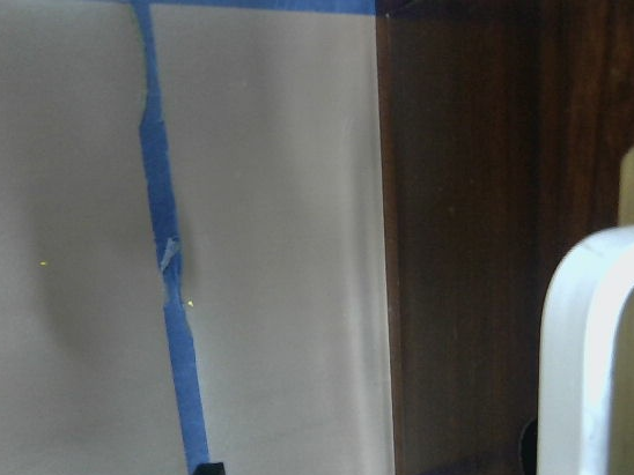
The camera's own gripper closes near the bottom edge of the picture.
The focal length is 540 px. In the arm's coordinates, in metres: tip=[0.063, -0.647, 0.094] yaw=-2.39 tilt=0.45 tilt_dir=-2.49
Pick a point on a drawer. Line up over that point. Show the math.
Drawer: pixel (458, 289)
Spot straight below the gripper: (280, 374)
Gap right in the image ≈ 0.054 m
Gap up in the image ≈ 0.045 m
Image right, in the arm's axes = (cos(yaw), sin(yaw)) = (cos(-2.39), sin(-2.39)) = (-0.731, -0.683)
Image up, in the arm's axes = (-sin(yaw), cos(yaw)) = (0.683, -0.731)
Move = gap right × image right + gap up × image up = 0.054 × (-0.731, -0.683) + 0.045 × (0.683, -0.731) = (-0.009, -0.070) m
Target = tip + move = (0.063, -0.647) + (-0.009, -0.070) = (0.054, -0.717) m
Length of the move = √((-0.009)² + (-0.070)²) = 0.071 m
Lined up before moving (within 0.02 m)? 0.071 ≥ 0.02, so no
